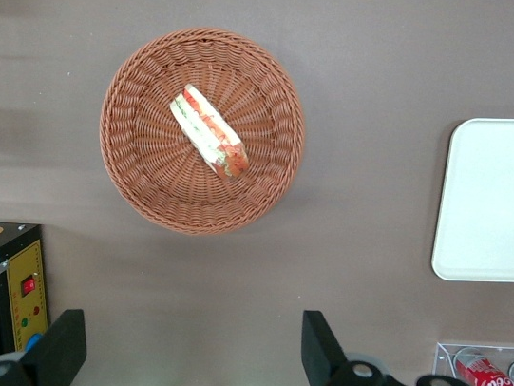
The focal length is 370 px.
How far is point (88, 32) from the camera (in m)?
0.55
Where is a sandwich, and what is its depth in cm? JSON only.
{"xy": [209, 131], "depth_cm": 48.1}
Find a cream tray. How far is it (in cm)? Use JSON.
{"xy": [487, 203], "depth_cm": 58.7}
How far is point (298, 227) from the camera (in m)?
0.61
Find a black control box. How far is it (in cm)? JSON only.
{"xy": [13, 279], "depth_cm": 54.7}
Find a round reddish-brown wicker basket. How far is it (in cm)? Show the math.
Position in the image: (137, 175)
Edge pixels: (202, 28), (202, 233)
Span in the image = 233 - 28 = 205 px
Physical span ≈ 28.9 cm
Distance = focal length · physical span / span in the image = 370 · 28.9 / 205 = 52.2 cm
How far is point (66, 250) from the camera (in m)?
0.64
